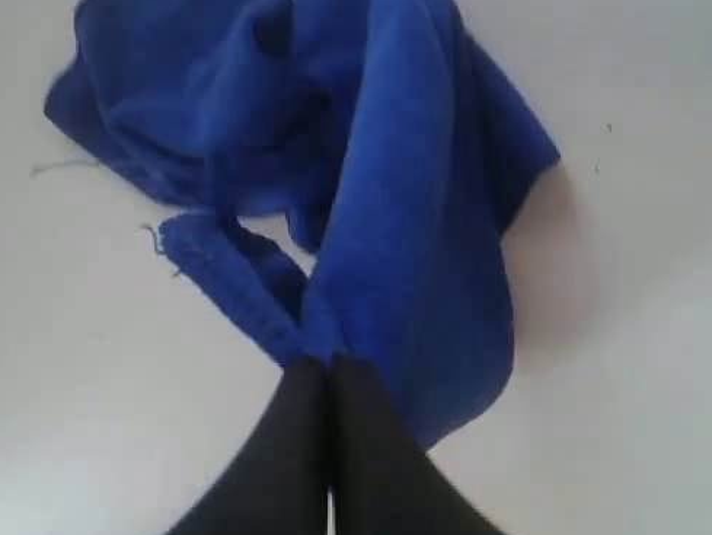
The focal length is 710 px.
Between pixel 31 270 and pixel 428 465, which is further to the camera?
pixel 31 270

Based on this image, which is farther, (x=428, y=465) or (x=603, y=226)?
(x=603, y=226)

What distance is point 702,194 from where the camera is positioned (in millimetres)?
368

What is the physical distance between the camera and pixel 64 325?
44.8 centimetres

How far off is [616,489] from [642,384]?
0.05m

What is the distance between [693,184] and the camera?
1.211ft

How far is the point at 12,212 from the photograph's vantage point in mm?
458

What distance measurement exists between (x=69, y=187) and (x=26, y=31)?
110 mm

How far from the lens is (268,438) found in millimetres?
90

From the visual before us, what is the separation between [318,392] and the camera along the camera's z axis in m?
0.10

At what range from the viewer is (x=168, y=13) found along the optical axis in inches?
16.70

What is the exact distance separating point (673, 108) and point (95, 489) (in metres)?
0.39

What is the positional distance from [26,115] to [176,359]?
0.621ft

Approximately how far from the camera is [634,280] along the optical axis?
377mm

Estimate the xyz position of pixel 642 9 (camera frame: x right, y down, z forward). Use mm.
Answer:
(147, -133, 373)

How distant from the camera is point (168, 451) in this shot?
1.418 feet

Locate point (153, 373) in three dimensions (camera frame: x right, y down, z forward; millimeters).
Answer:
(-123, 64, 434)

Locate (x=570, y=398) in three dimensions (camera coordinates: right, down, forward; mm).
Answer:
(110, 67, 386)

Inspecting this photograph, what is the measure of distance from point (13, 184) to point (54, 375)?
127 mm

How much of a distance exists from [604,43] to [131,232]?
0.29m

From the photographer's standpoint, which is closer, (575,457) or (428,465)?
(428,465)
